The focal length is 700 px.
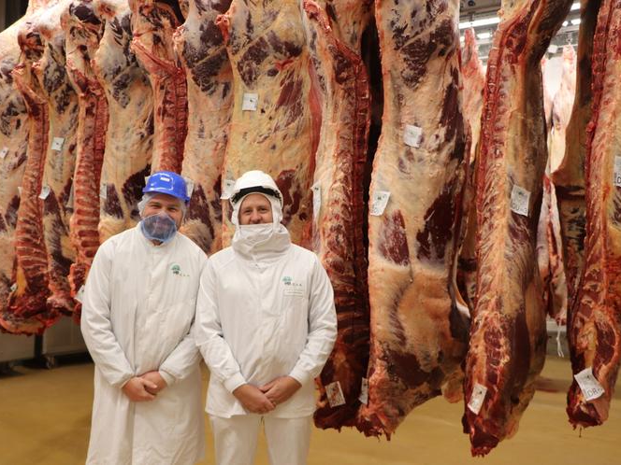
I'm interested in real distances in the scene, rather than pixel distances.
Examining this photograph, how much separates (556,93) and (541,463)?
300 cm

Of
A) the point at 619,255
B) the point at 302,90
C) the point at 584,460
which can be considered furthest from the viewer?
the point at 584,460

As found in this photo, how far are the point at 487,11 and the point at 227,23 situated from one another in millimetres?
4529

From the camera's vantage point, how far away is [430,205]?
2965 mm

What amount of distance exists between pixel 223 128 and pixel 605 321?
2389 millimetres

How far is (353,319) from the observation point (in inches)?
128

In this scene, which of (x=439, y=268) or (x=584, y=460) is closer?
(x=439, y=268)

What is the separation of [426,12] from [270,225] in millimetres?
1108

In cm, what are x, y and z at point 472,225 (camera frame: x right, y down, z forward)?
(86, -4, 376)

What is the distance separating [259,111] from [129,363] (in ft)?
4.66

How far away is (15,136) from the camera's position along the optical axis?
6.08 m

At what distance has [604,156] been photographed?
2.40m

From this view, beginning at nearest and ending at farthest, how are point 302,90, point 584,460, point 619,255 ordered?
1. point 619,255
2. point 302,90
3. point 584,460

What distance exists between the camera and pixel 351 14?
317cm

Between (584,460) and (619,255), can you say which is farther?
(584,460)

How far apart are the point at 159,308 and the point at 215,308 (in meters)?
0.34

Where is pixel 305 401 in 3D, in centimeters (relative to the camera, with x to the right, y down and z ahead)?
(-2, 71, 295)

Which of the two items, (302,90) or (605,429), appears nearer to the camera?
(302,90)

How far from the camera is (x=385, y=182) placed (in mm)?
2995

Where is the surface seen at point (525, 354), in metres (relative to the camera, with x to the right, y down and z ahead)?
(0.81, 0.46, 2.67)

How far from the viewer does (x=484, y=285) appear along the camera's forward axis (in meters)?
2.72

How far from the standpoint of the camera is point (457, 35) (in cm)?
299

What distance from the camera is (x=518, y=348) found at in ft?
8.70
